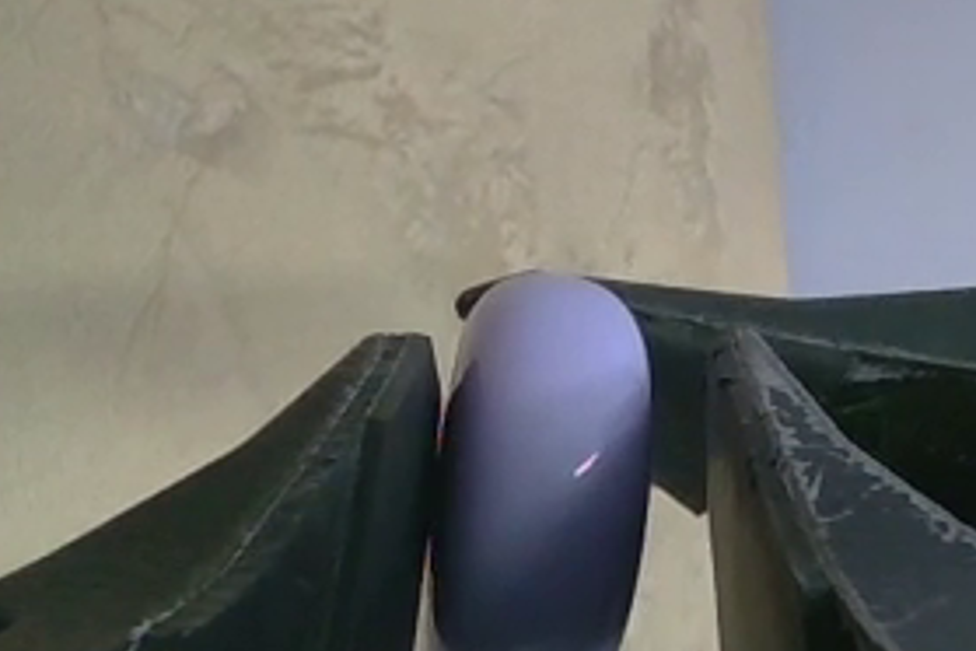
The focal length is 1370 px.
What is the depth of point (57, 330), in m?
0.28
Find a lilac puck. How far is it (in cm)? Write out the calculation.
Position in the image: (543, 428)
Edges: (439, 493), (645, 513)
Apparent span = √((645 − 439)² + (513 − 493)²) = 207 px
Real span ≈ 2.0 cm
Depth = focal length × real span ÷ apparent span = 1370 × 2.0 ÷ 207 = 13.2 cm
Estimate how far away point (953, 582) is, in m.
0.08
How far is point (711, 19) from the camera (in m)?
0.69
